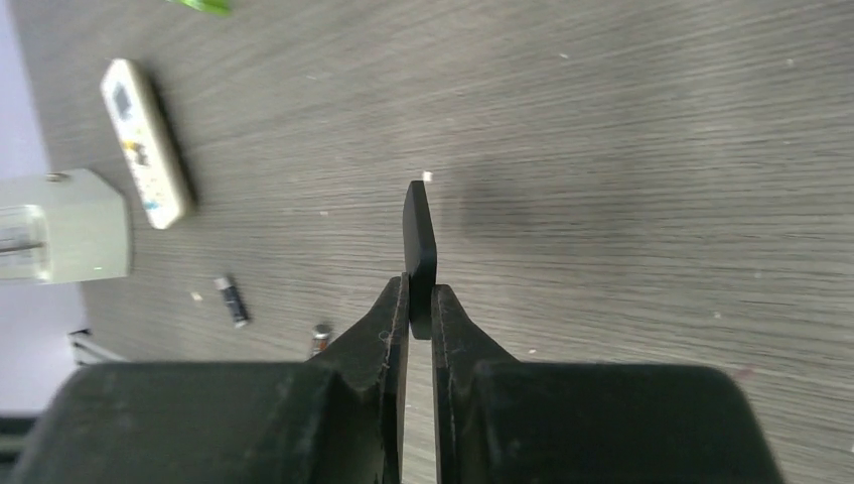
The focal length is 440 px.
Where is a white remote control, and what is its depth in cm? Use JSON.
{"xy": [126, 88], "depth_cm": 33.5}
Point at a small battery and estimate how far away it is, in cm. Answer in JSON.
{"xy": [224, 282], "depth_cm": 33.9}
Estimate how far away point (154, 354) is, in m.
0.47
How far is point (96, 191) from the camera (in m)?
0.43
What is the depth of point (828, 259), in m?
0.14
